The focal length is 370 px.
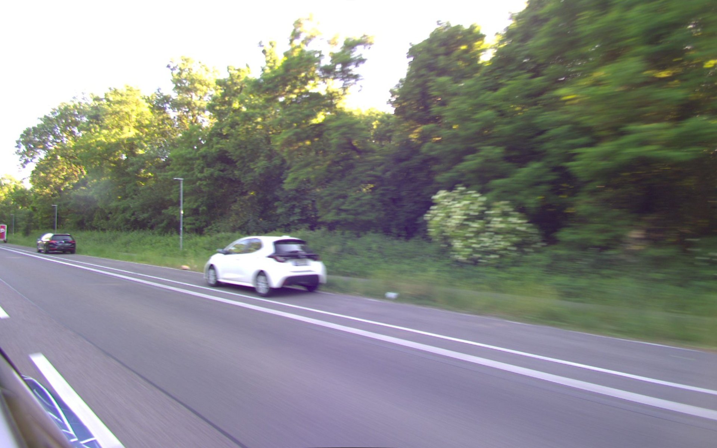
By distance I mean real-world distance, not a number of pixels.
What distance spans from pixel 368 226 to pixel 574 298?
11108mm

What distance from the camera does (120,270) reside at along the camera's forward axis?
15285 mm

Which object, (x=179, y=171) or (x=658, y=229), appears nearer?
(x=658, y=229)

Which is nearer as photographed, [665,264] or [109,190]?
[665,264]

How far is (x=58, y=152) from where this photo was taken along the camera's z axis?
60952 millimetres

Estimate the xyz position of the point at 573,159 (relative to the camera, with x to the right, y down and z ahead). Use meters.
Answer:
(6.76, -1.88, 11.41)

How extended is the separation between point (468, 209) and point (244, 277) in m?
7.37

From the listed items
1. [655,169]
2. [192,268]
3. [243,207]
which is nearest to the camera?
[655,169]

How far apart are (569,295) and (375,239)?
795 centimetres

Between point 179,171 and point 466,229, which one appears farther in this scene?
point 179,171

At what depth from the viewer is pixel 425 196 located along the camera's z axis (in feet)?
56.8

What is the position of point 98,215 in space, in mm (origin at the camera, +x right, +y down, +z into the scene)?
(-37602, -1087, 55058)

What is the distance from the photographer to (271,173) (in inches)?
1049

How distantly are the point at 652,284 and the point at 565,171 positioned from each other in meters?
5.68

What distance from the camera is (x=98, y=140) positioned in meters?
37.7

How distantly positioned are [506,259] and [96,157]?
44.6 m

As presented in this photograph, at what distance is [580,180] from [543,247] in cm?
226

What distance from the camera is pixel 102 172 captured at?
40.1 metres

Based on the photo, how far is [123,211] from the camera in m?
41.0

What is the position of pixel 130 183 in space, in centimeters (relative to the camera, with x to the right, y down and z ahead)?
(-2386, -408, 3992)

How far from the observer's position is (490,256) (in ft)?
39.1

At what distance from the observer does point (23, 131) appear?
187 feet

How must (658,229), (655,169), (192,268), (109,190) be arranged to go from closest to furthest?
1. (658,229)
2. (655,169)
3. (192,268)
4. (109,190)
